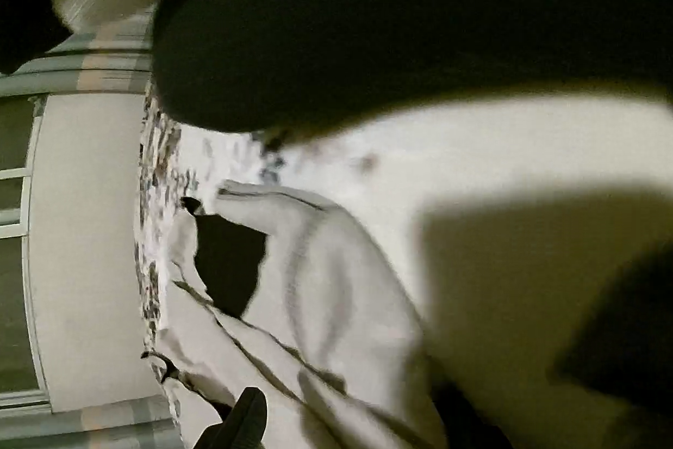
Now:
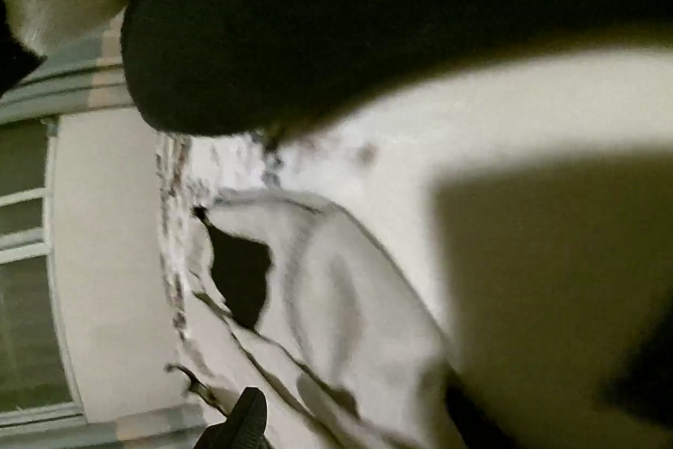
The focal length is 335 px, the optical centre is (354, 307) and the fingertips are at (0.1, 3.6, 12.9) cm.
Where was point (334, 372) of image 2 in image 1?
[323, 356]
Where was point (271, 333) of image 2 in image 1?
[258, 321]
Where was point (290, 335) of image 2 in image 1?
[281, 322]
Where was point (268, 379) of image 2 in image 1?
[256, 365]
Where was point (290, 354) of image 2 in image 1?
[278, 340]
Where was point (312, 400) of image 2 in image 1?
[301, 383]
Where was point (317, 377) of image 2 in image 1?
[305, 361]
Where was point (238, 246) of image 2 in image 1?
[227, 237]
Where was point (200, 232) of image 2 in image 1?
[187, 221]
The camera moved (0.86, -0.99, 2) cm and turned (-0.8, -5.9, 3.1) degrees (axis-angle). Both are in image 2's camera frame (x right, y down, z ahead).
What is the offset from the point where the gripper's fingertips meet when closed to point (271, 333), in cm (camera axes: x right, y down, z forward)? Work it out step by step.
Match in image 1: (258, 321)
Lens distortion: too large to triangulate
Depth by eye: about 19.3 cm
Right of the camera: about -4.9 cm
Down from the camera: about 1.6 cm
From the fingertips = (right, down, depth) - fingertips = (-4.9, 1.6, 19.3) - (0.1, 3.6, 12.9) = (-5.0, -2.0, 6.4) cm
Between the fingers? no
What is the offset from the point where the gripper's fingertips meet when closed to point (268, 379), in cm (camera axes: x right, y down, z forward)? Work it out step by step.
Match in image 1: (256, 365)
Lens distortion: too large to triangulate
Depth by eye: about 20.8 cm
Right of the camera: about -5.5 cm
Down from the camera: about 4.7 cm
From the fingertips = (right, down, depth) - fingertips = (-5.5, 4.7, 20.8) - (0.1, 3.6, 12.9) = (-5.6, 1.1, 7.9) cm
Between the fingers? no
